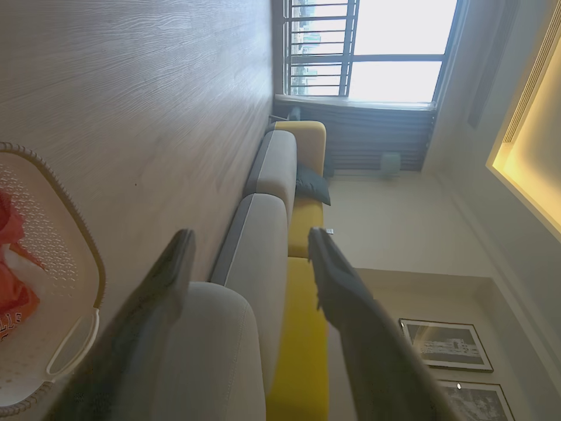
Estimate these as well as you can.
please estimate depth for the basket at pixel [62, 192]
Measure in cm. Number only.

36.4

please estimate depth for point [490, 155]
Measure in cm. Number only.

333.7

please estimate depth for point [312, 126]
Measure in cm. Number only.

303.4

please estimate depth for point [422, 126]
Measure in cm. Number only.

388.6

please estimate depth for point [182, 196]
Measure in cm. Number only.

108.7

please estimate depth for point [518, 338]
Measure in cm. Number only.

241.3

